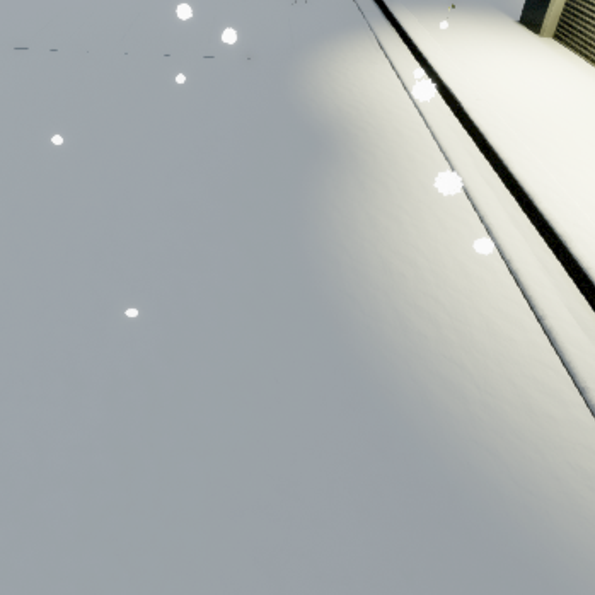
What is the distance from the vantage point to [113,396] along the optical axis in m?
3.34

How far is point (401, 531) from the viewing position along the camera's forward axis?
9.64ft

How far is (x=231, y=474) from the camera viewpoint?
3060 millimetres

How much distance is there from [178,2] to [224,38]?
6039 mm

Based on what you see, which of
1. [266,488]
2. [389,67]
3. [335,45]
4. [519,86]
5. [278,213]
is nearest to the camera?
[266,488]

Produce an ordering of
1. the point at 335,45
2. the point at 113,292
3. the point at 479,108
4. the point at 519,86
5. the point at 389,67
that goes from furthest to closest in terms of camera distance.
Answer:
the point at 335,45
the point at 389,67
the point at 519,86
the point at 479,108
the point at 113,292

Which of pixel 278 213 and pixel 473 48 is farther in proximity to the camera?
pixel 473 48

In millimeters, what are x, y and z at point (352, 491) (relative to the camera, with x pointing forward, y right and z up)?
(3057, 277, -1004)

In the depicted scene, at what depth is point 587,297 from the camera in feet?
14.0

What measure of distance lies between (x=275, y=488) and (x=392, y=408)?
895mm

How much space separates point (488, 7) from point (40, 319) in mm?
10558

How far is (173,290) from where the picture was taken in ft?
13.3

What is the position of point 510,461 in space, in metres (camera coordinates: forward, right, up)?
(3.30, 1.19, -0.90)

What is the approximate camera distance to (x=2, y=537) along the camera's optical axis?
107 inches

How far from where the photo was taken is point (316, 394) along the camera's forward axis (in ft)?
11.5

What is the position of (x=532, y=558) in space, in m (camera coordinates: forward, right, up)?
(2.91, 1.13, -1.24)

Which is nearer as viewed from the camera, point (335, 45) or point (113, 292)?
point (113, 292)

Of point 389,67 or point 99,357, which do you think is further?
point 389,67

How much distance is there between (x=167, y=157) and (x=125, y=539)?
3866 mm

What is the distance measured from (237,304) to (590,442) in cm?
237

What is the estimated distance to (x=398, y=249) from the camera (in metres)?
4.66

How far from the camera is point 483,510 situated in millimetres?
3058

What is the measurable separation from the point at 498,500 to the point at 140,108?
5591mm
